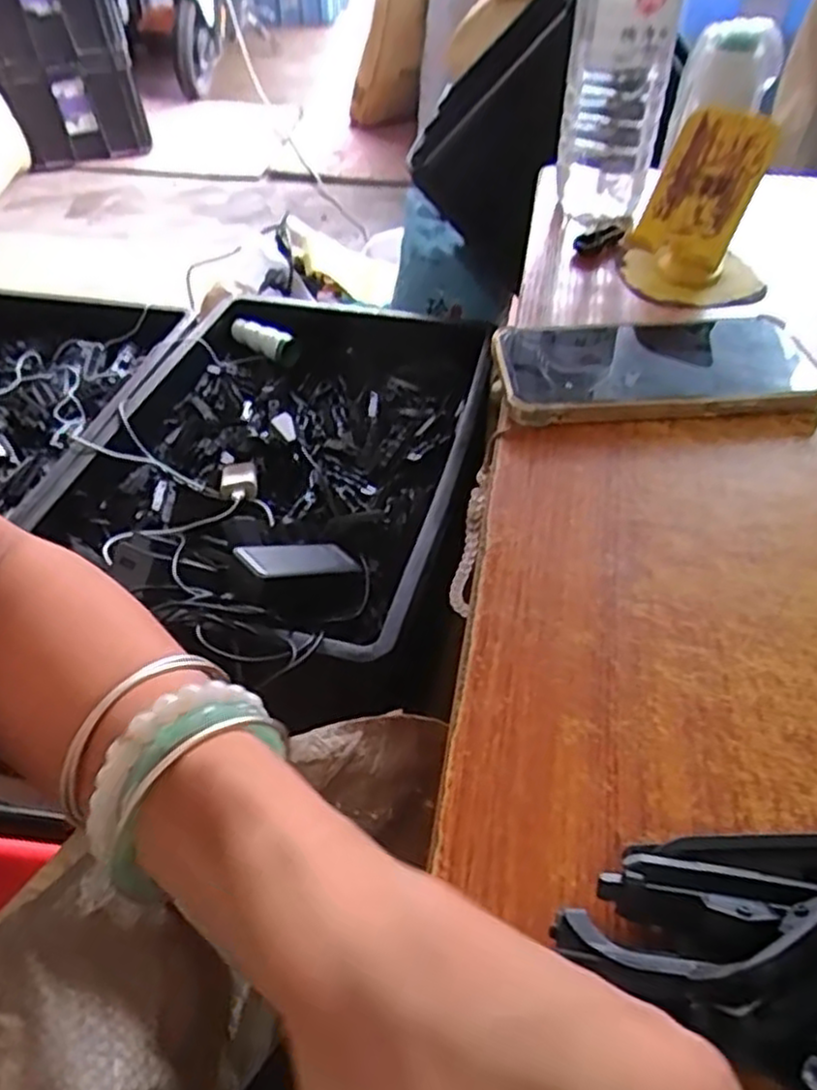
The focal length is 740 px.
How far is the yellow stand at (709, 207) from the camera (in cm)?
46.0
